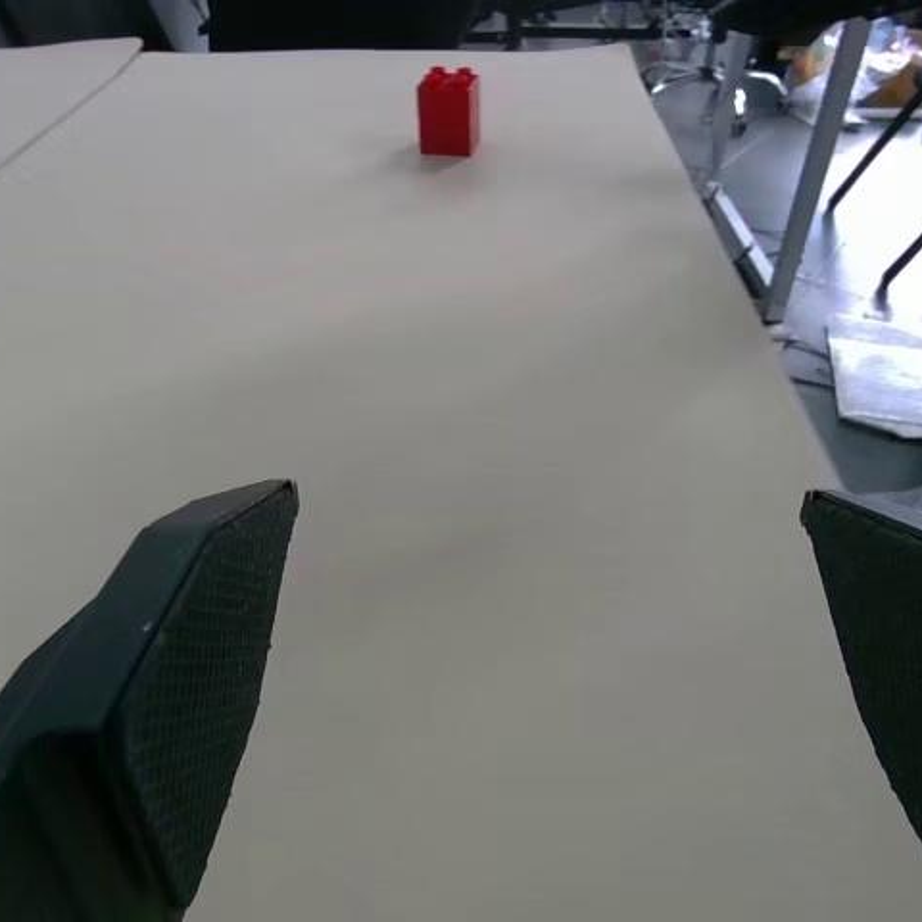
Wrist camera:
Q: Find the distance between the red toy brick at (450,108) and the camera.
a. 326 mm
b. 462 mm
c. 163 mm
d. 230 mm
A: b
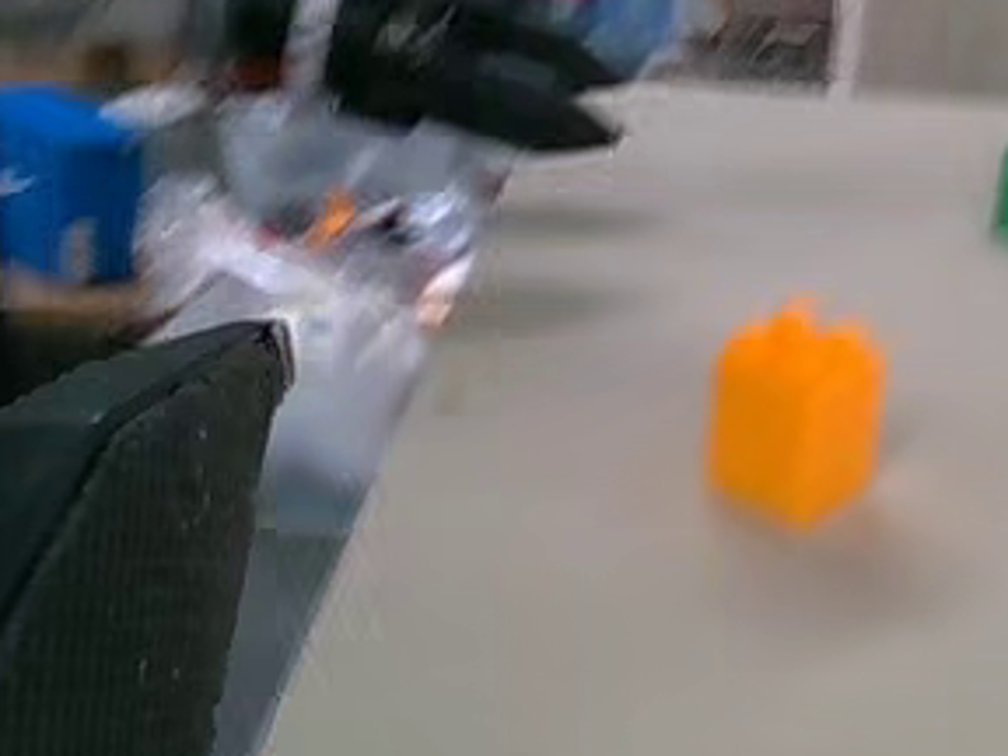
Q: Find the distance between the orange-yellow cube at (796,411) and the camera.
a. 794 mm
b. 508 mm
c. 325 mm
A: c
